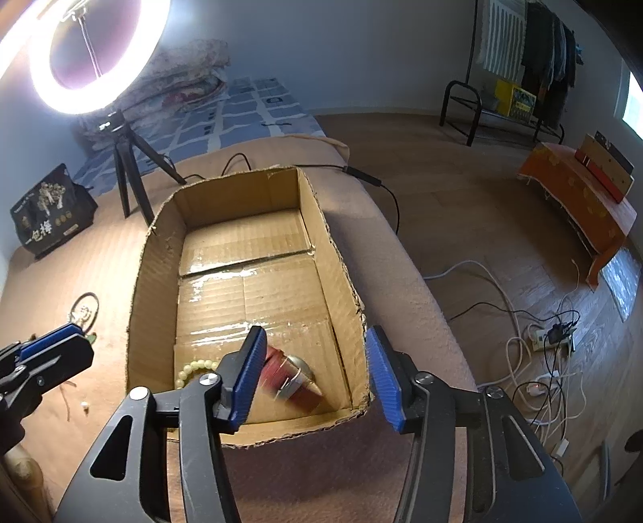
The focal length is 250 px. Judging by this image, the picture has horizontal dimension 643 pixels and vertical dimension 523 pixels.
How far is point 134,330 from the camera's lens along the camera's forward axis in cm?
15.6

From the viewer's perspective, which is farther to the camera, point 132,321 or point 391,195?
point 391,195

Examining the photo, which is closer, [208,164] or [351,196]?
[351,196]

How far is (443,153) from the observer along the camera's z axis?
1.095 m

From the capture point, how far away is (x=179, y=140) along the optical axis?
0.571 metres

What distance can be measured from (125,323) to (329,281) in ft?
0.792

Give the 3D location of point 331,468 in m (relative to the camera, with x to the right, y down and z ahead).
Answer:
(0.011, 0.157, 0.145)

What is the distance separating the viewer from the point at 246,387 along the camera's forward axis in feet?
0.256

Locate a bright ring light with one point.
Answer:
(97, 52)

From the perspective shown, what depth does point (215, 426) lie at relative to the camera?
0.058 metres

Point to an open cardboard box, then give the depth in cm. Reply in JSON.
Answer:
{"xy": [241, 193], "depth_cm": 28.0}

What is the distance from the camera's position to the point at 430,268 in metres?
0.656

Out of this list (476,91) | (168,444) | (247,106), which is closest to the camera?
(168,444)

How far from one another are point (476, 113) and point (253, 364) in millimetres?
1635

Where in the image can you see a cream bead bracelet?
(197, 367)

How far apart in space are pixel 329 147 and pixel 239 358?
0.454 metres

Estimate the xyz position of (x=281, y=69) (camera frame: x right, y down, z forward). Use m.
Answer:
(-0.209, -1.176, 1.114)

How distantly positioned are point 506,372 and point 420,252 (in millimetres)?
433

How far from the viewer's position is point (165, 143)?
574 millimetres

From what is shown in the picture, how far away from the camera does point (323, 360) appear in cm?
19.4
